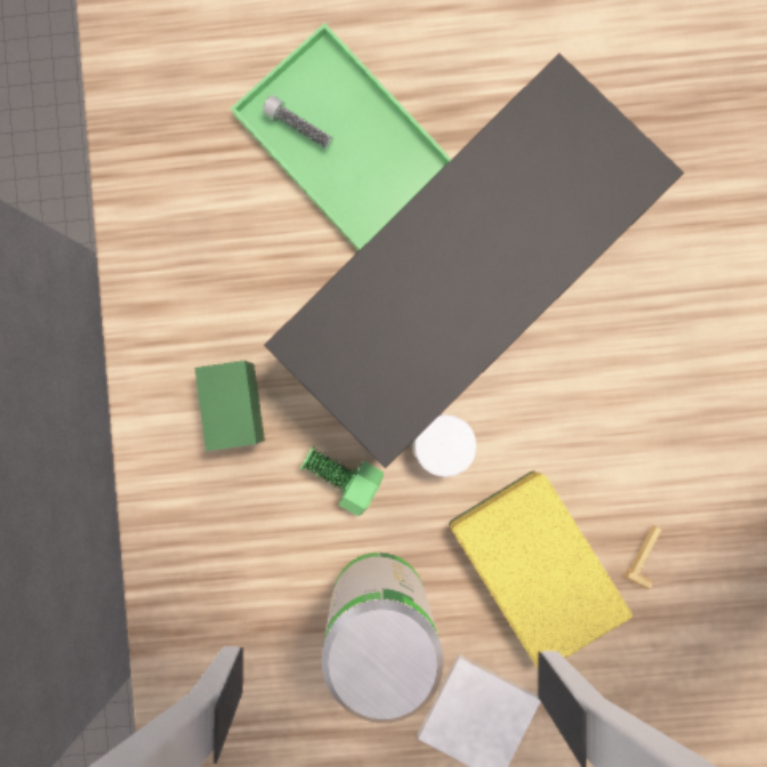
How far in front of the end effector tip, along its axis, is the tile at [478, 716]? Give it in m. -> around 0.308 m
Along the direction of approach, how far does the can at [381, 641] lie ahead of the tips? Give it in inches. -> around 7.8 in
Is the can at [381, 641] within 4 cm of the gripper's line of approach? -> no
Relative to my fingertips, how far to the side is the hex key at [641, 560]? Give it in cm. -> right: 19.5 cm
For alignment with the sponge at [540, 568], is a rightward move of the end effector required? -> yes
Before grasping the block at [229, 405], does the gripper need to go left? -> yes
